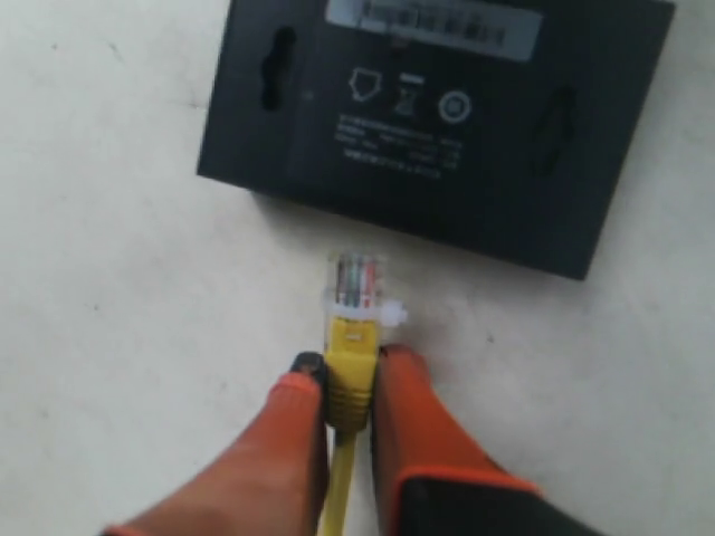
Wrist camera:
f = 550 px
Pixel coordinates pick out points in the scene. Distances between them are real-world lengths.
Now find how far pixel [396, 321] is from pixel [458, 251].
1 in

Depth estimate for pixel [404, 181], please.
4 in

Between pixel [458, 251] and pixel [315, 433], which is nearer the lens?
pixel [315, 433]

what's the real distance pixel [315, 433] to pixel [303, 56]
3 in

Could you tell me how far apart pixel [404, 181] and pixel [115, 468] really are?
5 in

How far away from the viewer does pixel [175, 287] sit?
6 in

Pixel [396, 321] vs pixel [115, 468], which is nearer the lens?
pixel [396, 321]

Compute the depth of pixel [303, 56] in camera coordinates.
4 in

